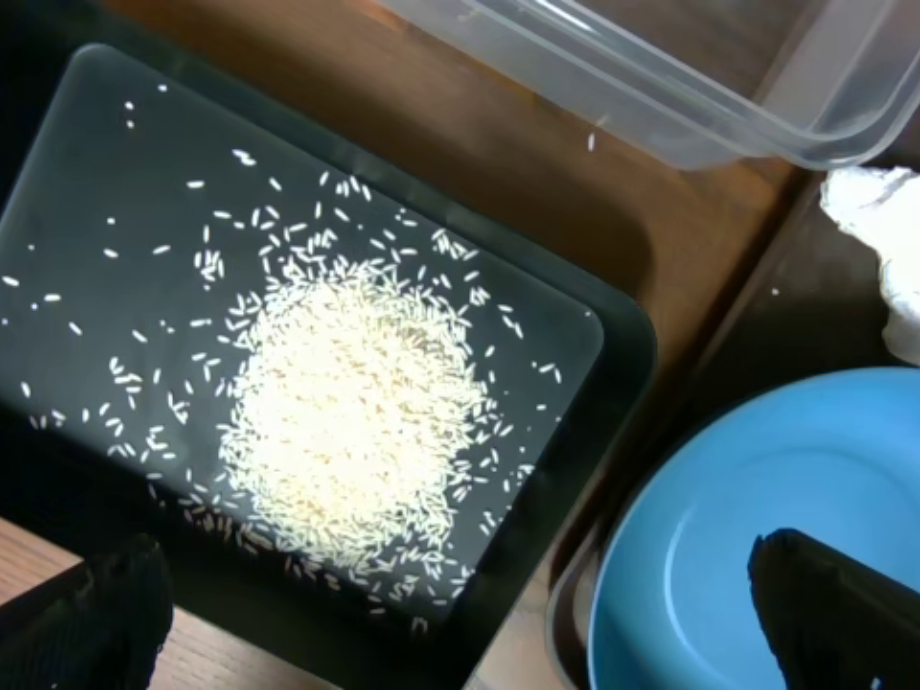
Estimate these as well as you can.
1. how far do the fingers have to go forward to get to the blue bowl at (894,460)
Around 14.1 centimeters
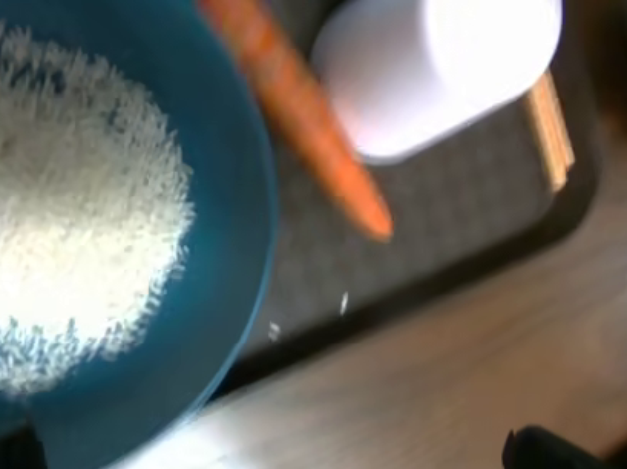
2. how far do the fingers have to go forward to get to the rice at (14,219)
Around 11.8 centimeters
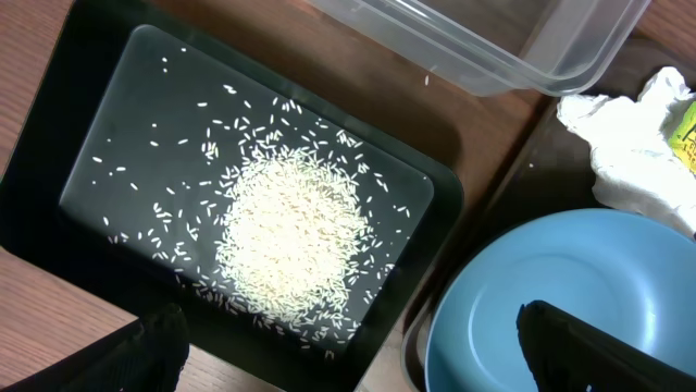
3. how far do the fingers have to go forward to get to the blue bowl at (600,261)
Around 14.0 centimeters
